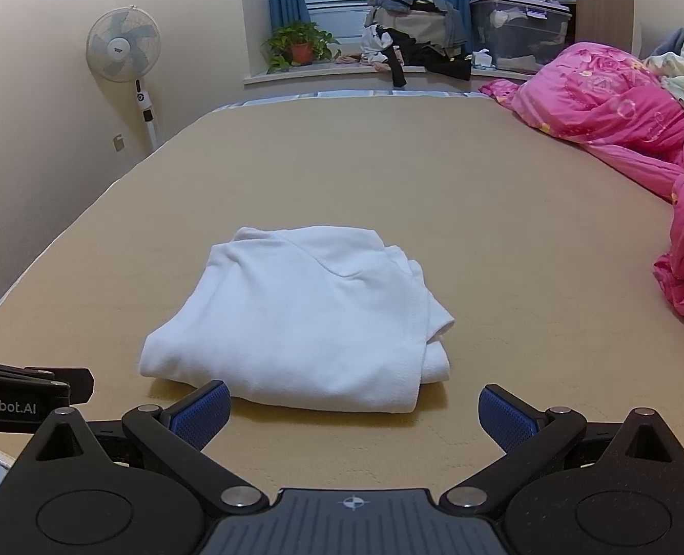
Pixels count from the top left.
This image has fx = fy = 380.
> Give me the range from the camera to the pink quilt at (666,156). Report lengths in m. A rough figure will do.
0.71m
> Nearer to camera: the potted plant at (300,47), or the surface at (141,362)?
the surface at (141,362)
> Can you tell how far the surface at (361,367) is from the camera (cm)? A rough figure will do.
32cm
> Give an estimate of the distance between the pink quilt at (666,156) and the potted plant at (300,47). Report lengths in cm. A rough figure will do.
205cm
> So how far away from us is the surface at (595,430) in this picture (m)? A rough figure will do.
0.07m
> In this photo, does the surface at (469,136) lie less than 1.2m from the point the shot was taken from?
yes
